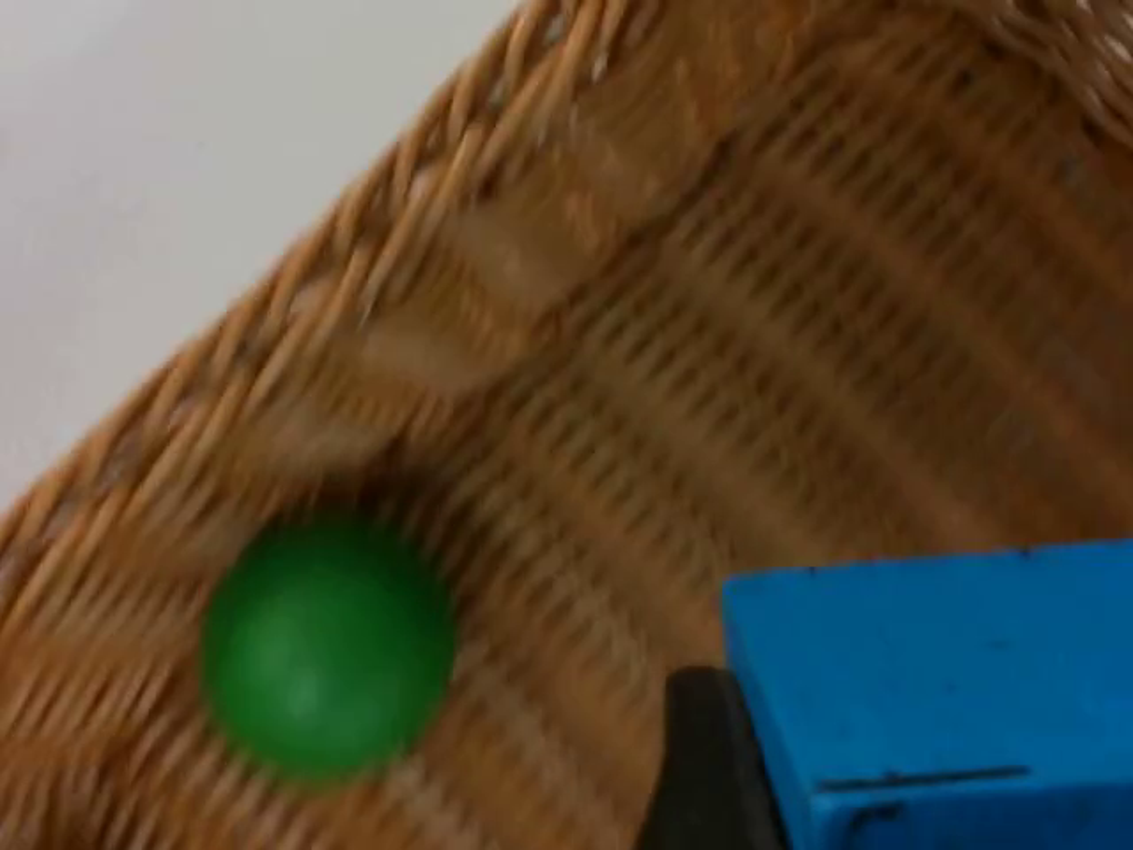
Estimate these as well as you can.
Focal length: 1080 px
Question: In a depth map from this camera where larger values mean farther, would the green ball have a larger value than the blue block at (942, 700)?
Answer: yes

Question: If you stood in front of the camera looking at it, would the green ball be on your left?
Answer: no

Question: If the arms must not cross, with one working from the image's left and the other from its right, which object goes to the right arm, the green ball or the blue block at (942, 700)?
Answer: the blue block

Question: Suppose a depth sensor read the blue block at (942, 700) as exactly as far away as the green ball, and the reading for the green ball was accurate. Was the reading for the blue block at (942, 700) too high or too low?
Answer: too high

